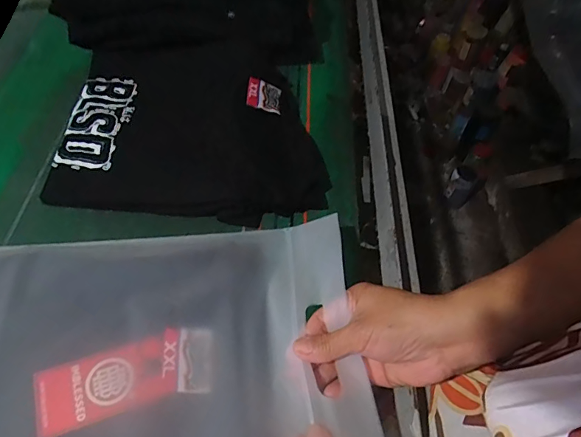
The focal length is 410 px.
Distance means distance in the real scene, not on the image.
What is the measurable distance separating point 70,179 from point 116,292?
0.466 ft

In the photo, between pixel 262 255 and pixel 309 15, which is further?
pixel 309 15

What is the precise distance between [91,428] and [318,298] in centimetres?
19.0

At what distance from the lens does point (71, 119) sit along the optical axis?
1.473ft

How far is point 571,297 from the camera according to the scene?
0.909ft

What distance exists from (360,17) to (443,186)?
47.66 inches

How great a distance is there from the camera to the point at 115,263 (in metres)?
0.361

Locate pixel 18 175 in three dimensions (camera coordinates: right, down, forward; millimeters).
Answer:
(-279, -44, 424)

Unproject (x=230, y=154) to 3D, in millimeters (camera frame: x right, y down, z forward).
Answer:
(-60, -64, 415)

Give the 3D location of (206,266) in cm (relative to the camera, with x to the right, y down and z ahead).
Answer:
(-7.4, 4.2, 36.7)

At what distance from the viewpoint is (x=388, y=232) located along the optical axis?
1.397ft

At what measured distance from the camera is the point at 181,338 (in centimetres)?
32.4

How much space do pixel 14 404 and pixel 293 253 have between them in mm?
240

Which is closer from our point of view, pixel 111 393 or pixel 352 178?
pixel 111 393

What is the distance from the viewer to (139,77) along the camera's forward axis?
0.499 metres

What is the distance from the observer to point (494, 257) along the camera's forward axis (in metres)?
1.506

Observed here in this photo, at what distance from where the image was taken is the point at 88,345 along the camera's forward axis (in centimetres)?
32.1

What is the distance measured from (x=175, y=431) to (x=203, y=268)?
0.425ft

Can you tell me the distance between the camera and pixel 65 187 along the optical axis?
0.410 meters

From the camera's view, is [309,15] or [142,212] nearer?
[142,212]

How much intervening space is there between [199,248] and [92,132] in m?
0.176

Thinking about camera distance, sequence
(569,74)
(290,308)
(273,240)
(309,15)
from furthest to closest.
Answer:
(569,74) > (309,15) > (273,240) > (290,308)

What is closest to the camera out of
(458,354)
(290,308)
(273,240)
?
(458,354)
